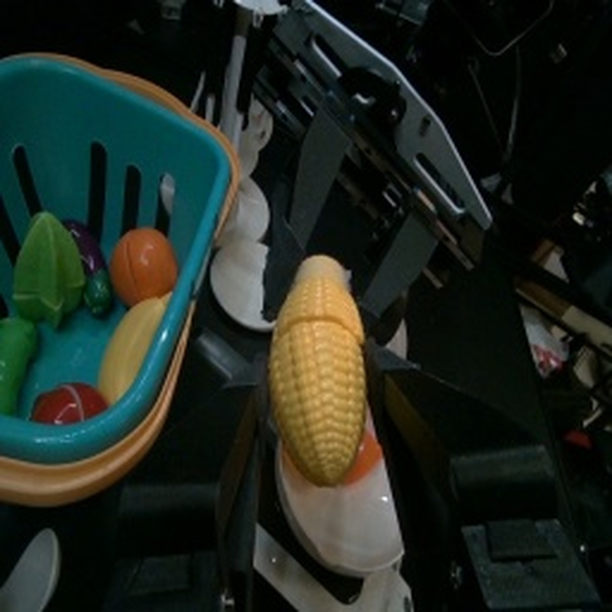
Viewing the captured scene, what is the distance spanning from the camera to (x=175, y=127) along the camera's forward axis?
25.1cm

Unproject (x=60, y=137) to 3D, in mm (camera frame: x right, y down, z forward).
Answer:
(-166, -87, 250)

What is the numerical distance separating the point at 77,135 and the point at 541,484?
0.966 feet

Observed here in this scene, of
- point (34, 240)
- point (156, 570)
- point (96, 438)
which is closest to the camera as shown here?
point (156, 570)

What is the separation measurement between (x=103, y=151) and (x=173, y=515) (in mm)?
249

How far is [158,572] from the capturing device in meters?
0.069

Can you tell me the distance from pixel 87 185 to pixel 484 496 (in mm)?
289

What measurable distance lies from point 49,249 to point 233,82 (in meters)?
0.148

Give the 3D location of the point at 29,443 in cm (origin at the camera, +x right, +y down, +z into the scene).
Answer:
(-9.8, 3.6, 13.0)

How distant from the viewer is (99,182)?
267mm

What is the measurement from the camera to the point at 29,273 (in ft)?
0.748

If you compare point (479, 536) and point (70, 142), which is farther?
point (70, 142)

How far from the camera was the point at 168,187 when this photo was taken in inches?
10.53

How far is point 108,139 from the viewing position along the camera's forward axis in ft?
0.842

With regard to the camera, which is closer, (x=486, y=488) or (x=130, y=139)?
(x=486, y=488)

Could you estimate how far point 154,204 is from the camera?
27.3 centimetres

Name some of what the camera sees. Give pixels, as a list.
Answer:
- corn [319, 374]

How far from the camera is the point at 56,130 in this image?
0.811 feet
